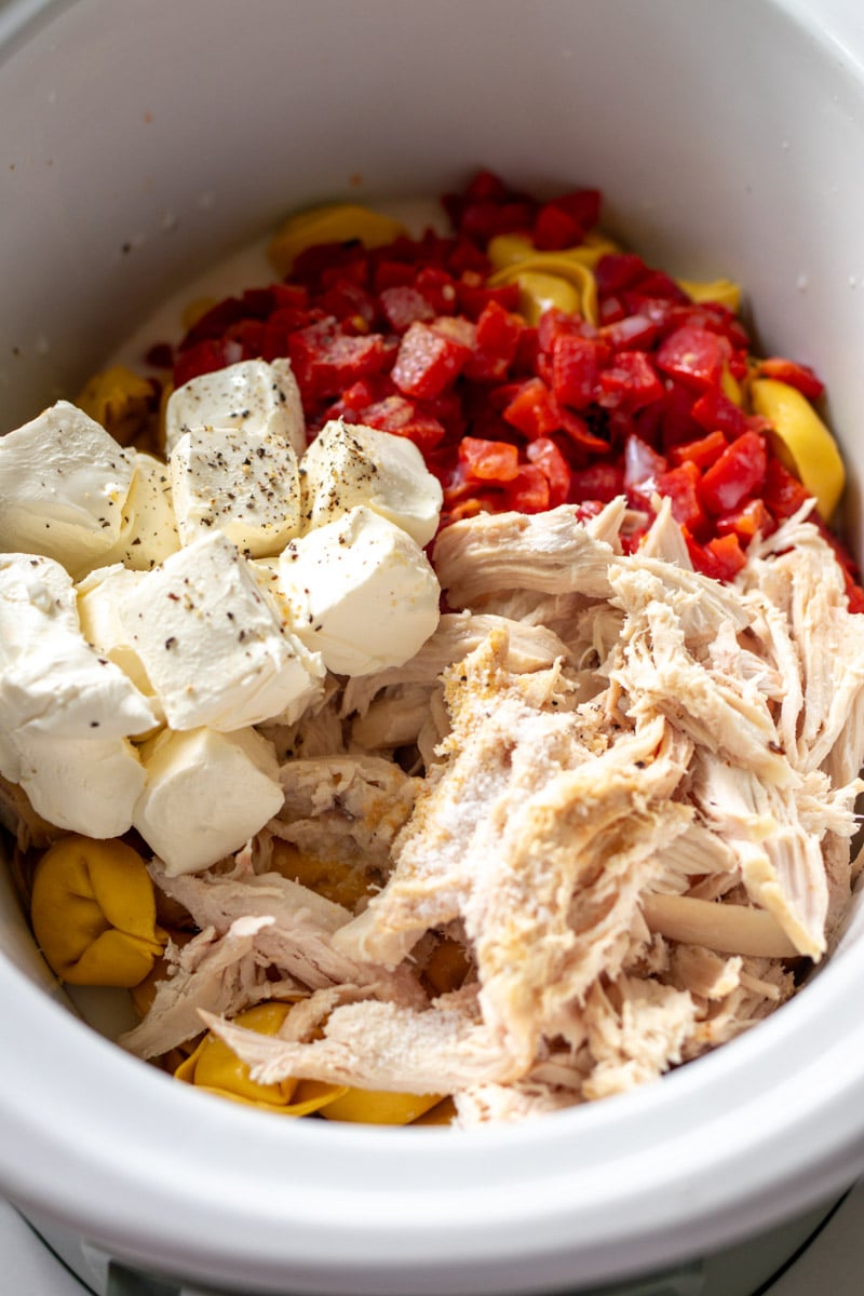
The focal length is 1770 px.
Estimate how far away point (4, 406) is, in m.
0.39
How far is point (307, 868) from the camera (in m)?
0.34
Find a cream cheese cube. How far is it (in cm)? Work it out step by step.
Location: (218, 643)
Edges: (156, 570), (293, 718)
Span in the image = sqrt((293 - 156)^2 + (718 - 570)^2) = 202 px
Physical span: about 3.6 cm
Depth = focal length * physical span / span in the image = 1770 * 3.6 / 202 = 31.5 cm
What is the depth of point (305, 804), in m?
0.34
